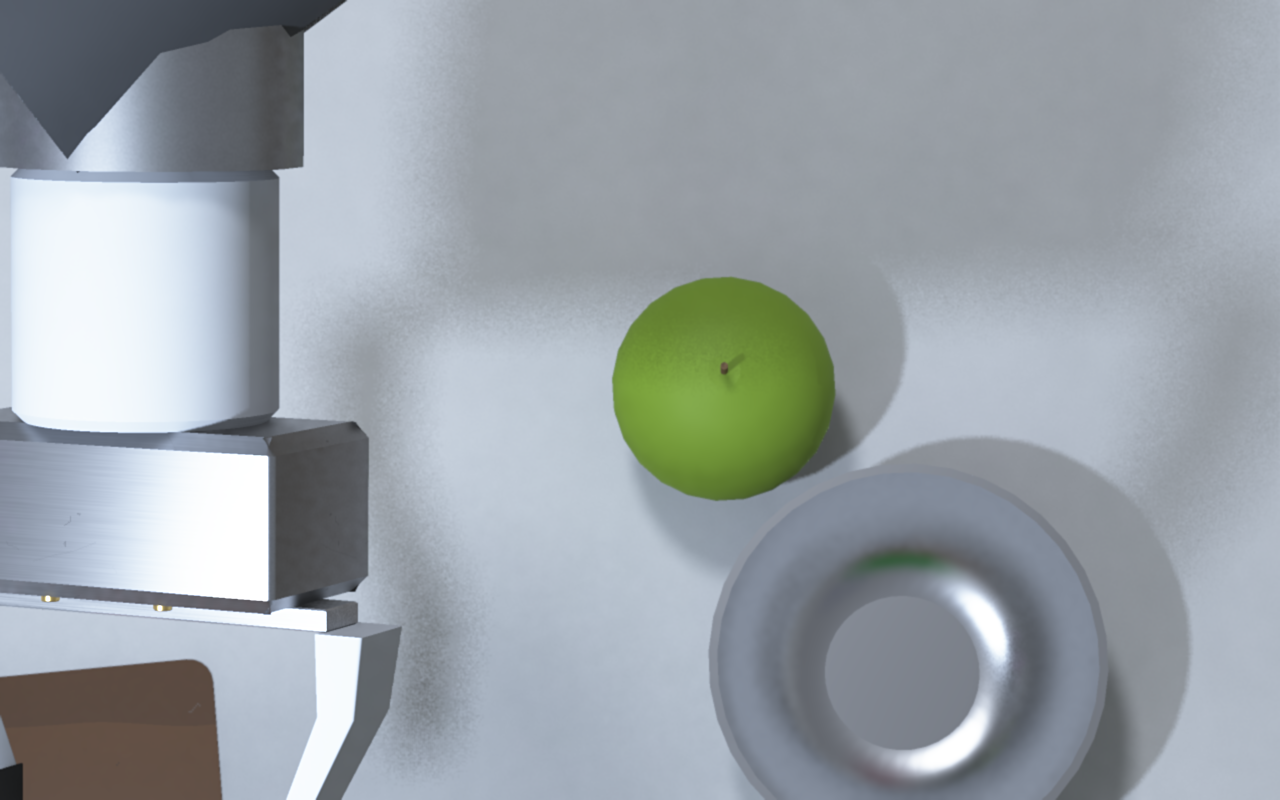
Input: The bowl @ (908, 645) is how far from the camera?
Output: Relative to the camera, the bowl @ (908, 645) sits at a depth of 1.38 m.
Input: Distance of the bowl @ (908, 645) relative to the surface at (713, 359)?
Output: The estimated distance from the bowl @ (908, 645) to the surface at (713, 359) is 0.13 m.
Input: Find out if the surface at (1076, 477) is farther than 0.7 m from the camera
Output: Yep.
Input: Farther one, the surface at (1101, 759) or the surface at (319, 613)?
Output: Between the surface at (1101, 759) and the surface at (319, 613), the more distant from the lens is the surface at (1101, 759).
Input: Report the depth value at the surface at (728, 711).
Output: The estimated depth of the surface at (728, 711) from the camera is 1.34 m.
